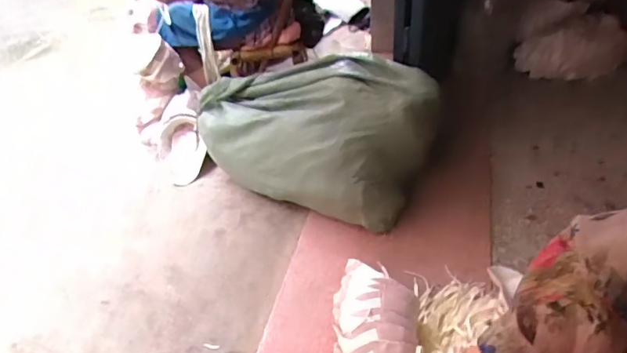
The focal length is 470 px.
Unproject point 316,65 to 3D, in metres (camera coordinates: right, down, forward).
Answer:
(0.008, -0.317, 1.340)

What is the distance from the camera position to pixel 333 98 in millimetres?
1259

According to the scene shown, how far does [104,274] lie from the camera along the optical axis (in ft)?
4.584

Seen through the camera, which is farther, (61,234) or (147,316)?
(61,234)

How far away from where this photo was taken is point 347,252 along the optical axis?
4.072ft

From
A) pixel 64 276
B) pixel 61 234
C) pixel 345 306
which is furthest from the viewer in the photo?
pixel 61 234

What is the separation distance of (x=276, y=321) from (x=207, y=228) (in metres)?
0.433

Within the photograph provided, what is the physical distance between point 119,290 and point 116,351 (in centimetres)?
18.9

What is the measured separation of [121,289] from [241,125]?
56.8 cm

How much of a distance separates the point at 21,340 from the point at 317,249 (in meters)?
0.792

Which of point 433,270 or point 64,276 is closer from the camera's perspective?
point 433,270

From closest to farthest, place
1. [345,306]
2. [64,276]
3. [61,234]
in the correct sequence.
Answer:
[345,306]
[64,276]
[61,234]

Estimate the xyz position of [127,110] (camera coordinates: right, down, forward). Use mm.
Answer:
(-729, -256, 1834)

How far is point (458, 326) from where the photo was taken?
100.5cm

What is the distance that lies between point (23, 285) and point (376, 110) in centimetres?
114.4

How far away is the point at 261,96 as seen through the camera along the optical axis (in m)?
1.415

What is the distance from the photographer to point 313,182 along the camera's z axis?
124.7 centimetres

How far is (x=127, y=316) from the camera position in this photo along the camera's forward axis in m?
1.198

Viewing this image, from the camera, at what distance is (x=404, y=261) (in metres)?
1.196

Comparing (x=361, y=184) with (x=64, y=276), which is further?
(x=64, y=276)

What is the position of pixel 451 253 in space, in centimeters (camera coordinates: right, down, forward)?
(36.0, 20.2, 121.1)

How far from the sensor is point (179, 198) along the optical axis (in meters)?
1.576

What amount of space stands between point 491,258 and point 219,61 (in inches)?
58.79
